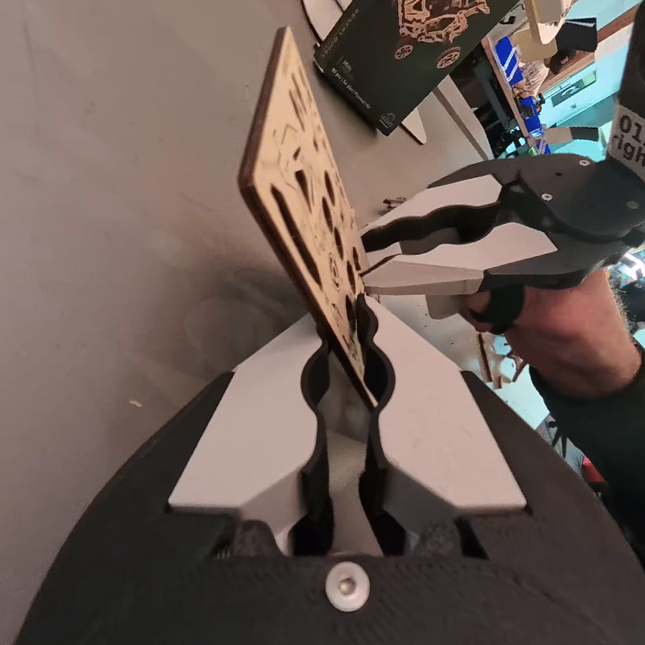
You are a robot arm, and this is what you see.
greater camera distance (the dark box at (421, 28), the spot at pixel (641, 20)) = dark box at (421, 28)
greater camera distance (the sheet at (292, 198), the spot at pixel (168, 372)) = spot at pixel (168, 372)
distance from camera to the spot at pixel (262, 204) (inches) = 3.0
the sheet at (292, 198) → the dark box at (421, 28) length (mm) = 277
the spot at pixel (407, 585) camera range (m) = 0.047
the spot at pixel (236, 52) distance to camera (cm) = 21.9
